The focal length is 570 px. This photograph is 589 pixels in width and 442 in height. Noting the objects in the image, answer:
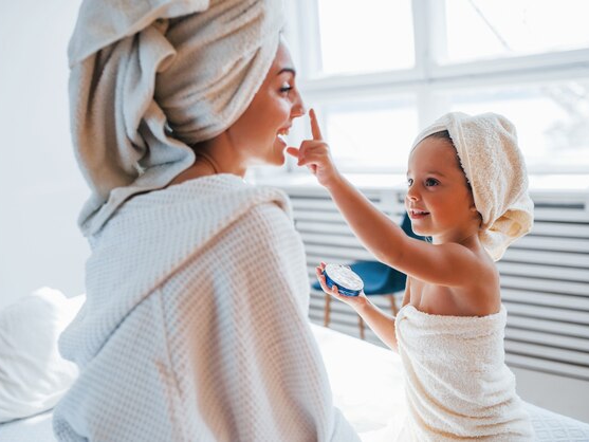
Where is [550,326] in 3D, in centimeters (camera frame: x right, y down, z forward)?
(118, 48, 261)

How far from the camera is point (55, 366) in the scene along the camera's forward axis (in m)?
1.76

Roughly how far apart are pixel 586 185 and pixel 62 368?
2.23 m

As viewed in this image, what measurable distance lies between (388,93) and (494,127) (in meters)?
2.25

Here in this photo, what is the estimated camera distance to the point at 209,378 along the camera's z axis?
2.35 ft

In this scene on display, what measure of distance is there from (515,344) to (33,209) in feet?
7.29

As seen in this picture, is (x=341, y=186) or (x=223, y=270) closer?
(x=223, y=270)

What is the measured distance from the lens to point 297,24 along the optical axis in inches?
145

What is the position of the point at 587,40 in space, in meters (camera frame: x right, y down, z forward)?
(1.39, -0.86, 2.70)

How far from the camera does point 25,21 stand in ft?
7.04

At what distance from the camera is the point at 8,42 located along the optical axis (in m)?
2.08

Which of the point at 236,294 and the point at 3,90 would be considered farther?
the point at 3,90

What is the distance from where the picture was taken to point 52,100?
2238mm

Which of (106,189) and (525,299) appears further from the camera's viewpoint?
(525,299)

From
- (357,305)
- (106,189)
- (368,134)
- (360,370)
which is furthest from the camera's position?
(368,134)

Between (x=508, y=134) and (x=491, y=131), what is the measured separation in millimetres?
46

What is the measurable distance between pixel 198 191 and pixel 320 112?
10.1ft

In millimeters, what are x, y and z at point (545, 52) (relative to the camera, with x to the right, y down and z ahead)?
(1204, -811, 2732)

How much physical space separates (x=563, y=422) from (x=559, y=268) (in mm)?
1358

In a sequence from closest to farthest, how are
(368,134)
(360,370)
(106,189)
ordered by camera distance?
(106,189) < (360,370) < (368,134)

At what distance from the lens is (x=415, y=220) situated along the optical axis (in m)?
1.25

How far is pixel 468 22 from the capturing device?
120 inches

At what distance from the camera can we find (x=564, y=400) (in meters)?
2.45
